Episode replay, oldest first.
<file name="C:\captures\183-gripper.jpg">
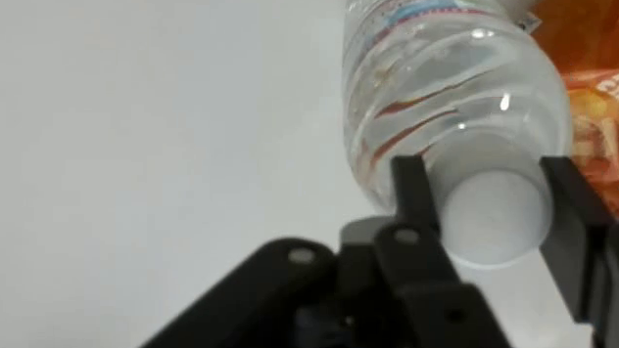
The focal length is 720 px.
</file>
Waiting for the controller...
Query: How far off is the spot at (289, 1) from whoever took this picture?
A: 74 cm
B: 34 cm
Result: B
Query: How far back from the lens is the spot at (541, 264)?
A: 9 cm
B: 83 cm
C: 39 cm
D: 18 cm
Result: C
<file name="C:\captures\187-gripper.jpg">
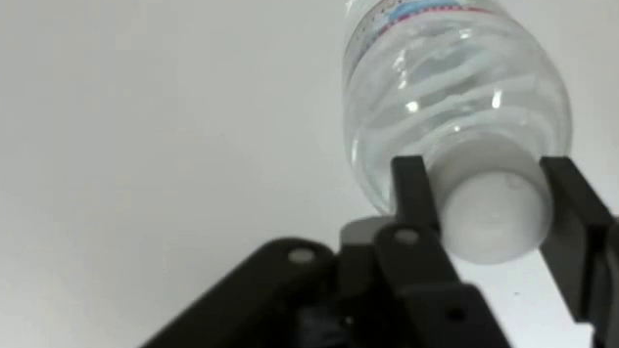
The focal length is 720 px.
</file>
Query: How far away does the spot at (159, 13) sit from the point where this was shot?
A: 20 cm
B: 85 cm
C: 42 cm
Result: C
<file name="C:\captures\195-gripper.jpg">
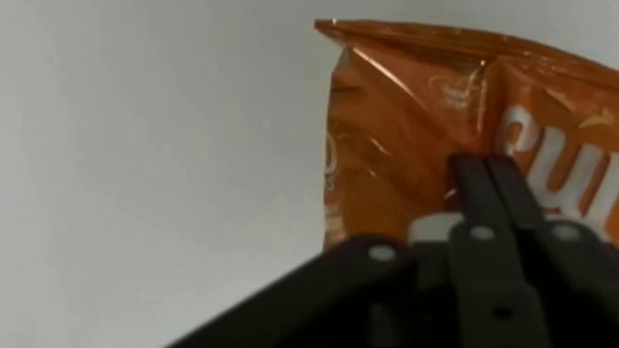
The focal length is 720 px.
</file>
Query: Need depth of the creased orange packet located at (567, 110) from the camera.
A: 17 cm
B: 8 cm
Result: A
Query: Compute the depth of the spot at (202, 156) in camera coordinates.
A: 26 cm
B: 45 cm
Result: A
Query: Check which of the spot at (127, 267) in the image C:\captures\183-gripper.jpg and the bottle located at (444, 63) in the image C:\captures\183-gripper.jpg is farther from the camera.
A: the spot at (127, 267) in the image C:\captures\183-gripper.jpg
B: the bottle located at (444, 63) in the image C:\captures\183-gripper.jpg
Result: A
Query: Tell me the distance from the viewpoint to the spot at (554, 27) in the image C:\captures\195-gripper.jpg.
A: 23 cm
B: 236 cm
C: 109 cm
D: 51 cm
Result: A
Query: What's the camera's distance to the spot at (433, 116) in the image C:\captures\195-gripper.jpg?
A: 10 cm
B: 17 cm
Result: B
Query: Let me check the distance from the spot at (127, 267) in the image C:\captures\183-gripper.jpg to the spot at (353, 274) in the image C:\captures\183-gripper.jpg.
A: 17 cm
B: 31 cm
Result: B
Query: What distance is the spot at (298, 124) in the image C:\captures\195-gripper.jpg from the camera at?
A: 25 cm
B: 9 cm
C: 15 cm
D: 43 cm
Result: A
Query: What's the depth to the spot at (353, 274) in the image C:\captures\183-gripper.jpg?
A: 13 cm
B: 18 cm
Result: A
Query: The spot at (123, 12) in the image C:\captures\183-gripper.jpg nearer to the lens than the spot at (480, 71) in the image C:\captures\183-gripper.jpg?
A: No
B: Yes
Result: A
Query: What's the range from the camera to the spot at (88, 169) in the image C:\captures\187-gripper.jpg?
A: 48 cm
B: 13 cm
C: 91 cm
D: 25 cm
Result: A
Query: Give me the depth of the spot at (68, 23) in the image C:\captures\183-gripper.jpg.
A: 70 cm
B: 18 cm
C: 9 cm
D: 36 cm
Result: D
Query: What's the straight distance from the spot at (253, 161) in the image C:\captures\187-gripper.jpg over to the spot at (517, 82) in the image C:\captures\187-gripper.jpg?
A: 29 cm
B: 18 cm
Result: A
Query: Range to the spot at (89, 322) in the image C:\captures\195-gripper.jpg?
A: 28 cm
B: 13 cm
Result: A
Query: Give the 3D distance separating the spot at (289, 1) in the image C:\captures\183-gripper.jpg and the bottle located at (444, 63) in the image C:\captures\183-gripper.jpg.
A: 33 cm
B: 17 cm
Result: B
